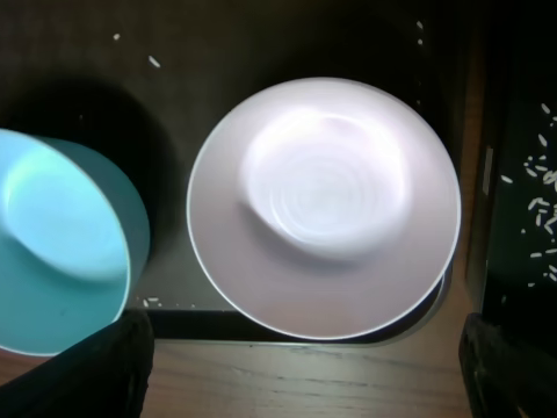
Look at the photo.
- To move the light-blue bowl at pixel (x=43, y=231) to the centre of the picture, should it be slid left or right? Return JSON.
- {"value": "right"}
- Bucketing x into two bins where bin 0 is the left half, which does the light-blue bowl at pixel (x=43, y=231) fall in, column 0 or column 1? Return JSON.
- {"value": "column 0"}
